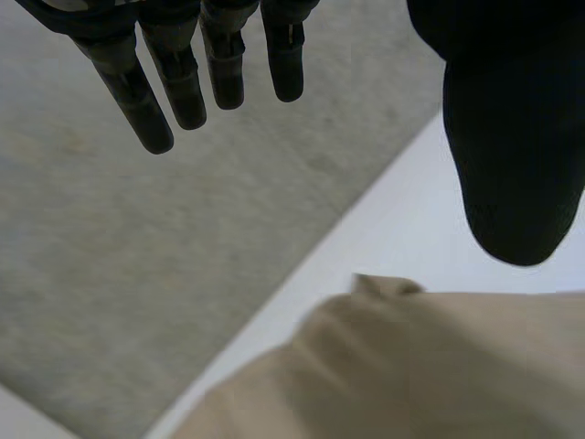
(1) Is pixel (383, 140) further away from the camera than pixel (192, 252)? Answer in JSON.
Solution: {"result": true}
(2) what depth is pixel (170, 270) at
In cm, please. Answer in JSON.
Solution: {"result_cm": 59.2}
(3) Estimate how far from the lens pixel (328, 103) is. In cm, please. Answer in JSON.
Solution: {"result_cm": 67.5}
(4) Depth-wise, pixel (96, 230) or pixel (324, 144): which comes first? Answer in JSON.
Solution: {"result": "pixel (96, 230)"}
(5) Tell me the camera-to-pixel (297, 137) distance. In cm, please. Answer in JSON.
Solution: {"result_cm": 65.7}
